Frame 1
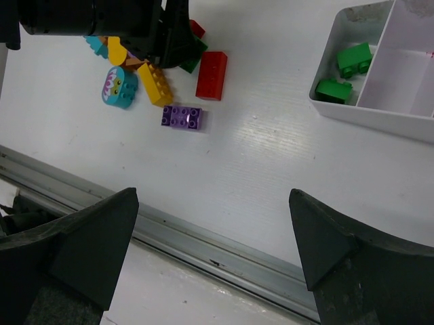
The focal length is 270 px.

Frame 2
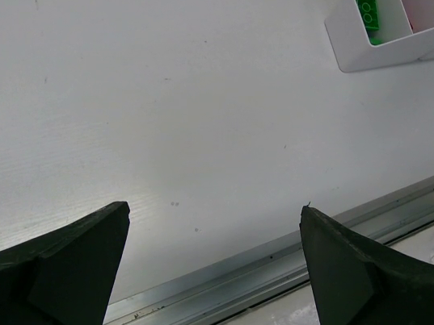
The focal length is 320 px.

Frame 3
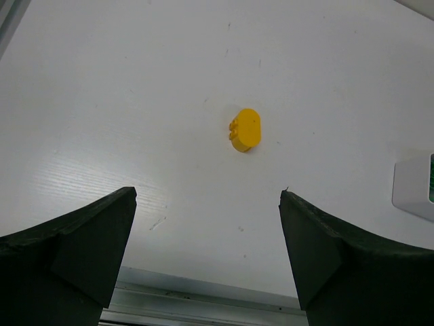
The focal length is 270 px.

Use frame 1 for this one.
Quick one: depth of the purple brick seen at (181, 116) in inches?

Approximately 15.0 inches

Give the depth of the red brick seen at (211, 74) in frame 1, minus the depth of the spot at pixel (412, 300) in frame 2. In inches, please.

12.0 inches

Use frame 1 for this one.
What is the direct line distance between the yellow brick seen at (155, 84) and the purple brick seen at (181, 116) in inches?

Approximately 2.5 inches

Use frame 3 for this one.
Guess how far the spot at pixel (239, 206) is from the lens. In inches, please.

Approximately 16.3 inches

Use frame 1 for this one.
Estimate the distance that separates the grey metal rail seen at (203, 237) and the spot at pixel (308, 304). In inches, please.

Approximately 6.4 inches

